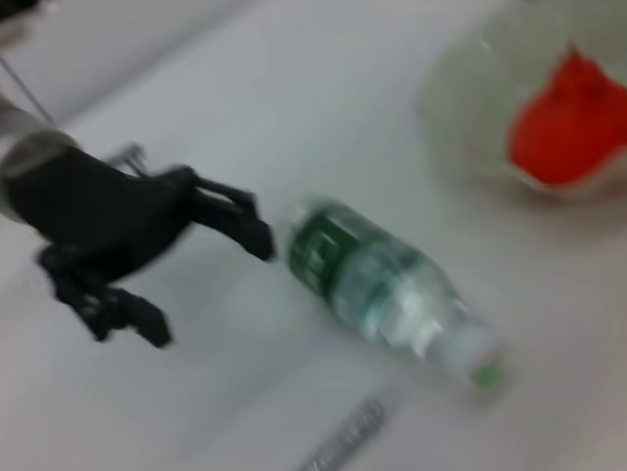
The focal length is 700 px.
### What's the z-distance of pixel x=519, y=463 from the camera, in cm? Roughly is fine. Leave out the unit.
34

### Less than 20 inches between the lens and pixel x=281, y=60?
No

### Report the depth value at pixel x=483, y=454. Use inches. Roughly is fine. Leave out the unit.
14

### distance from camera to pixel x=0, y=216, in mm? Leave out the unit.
750

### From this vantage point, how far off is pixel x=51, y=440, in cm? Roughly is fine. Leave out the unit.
48

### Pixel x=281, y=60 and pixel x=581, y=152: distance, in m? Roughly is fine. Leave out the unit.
0.41

